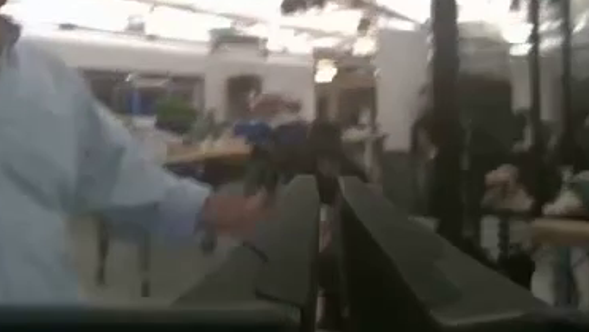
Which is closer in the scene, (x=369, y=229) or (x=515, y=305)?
(x=515, y=305)

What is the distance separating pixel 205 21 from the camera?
407.8cm

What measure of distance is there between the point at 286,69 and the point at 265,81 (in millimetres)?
196

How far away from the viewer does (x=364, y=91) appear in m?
3.888

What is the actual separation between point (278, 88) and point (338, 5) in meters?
0.815

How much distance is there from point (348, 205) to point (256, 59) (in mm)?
4104

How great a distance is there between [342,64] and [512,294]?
13.038 feet

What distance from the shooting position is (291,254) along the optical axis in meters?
0.074

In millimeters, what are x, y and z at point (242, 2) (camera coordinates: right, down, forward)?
(-427, -1326, 4082)

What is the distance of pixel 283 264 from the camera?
7.1cm

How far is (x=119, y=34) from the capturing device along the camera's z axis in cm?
395.0

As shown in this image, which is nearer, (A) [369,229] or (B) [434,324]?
(B) [434,324]

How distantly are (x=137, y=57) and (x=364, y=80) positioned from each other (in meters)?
1.778

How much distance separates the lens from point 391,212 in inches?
3.53

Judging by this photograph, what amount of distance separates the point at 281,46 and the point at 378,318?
4.212 m

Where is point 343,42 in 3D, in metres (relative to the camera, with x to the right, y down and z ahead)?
(0.393, -0.999, 4.102)

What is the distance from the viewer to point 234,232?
0.648m

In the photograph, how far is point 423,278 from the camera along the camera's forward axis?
0.067 metres

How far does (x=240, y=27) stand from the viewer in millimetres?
4121

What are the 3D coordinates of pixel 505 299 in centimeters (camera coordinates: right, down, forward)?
(2.5, 1.6, 6.2)
